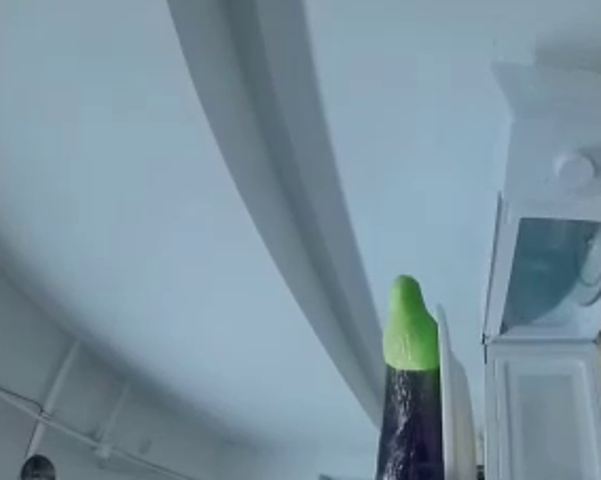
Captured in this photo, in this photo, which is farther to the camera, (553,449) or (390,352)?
(553,449)

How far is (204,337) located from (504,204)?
121.1 cm

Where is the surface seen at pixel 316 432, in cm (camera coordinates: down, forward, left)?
(121.1, 189.7, -1.7)

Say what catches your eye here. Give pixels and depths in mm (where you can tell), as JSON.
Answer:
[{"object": "plate", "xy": [445, 411]}, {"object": "eggplant", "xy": [403, 390], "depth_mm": 111}]

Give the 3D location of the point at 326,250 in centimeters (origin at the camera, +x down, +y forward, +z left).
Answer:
(3.1, 102.3, -7.9)

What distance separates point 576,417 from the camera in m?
0.342

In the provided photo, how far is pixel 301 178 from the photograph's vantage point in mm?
880

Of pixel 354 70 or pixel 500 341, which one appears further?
pixel 354 70

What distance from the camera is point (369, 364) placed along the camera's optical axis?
4.719ft

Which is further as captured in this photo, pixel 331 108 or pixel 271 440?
pixel 271 440

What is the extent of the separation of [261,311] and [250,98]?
1.972 feet

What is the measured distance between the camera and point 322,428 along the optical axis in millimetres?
1795

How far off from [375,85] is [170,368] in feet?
5.301

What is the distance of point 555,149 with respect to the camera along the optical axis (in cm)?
25.5

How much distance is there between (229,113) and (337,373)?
37.57 inches

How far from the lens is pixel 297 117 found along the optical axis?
0.772 meters

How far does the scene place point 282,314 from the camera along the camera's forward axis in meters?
1.022

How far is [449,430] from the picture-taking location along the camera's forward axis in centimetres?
8.7
